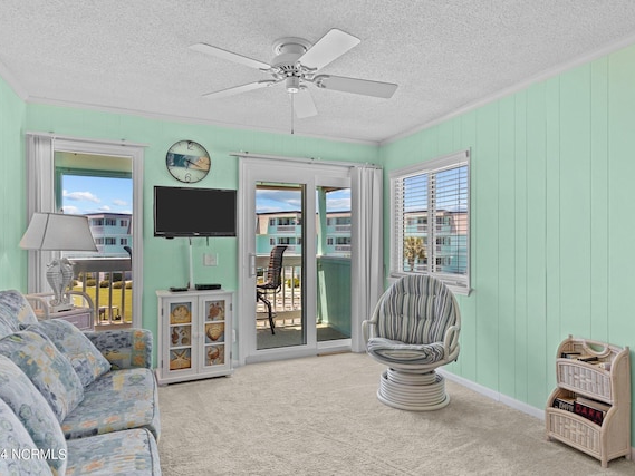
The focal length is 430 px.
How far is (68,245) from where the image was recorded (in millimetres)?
3259

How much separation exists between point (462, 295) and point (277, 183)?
227 centimetres

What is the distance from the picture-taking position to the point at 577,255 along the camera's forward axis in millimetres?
2818

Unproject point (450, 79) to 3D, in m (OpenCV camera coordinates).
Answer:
(1.00, -1.19, 3.19)

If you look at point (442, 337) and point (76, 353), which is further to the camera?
point (442, 337)

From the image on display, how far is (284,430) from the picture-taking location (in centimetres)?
287

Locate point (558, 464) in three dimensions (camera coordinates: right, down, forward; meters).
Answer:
(1.38, 1.30, 2.42)

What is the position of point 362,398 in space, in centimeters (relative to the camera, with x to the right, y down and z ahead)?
(37, 131, 347)

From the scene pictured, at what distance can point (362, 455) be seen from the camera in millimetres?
2529

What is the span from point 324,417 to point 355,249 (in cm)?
227

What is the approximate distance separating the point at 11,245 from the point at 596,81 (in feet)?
14.3

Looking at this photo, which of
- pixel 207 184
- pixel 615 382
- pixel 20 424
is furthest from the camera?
pixel 207 184

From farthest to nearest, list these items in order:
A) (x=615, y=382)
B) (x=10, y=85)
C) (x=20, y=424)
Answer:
(x=10, y=85) > (x=615, y=382) > (x=20, y=424)

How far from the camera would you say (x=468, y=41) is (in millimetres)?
2569

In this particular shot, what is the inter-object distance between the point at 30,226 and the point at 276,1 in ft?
8.14

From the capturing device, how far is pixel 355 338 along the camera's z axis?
502cm

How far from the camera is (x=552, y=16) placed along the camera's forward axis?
2261 mm

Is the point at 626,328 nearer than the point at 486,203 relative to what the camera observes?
Yes

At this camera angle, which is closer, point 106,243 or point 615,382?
point 615,382

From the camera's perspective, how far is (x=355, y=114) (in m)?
4.08

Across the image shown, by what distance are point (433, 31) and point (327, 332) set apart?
3535 millimetres

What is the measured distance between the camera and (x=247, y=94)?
11.6 ft

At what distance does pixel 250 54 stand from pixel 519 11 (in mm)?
1588
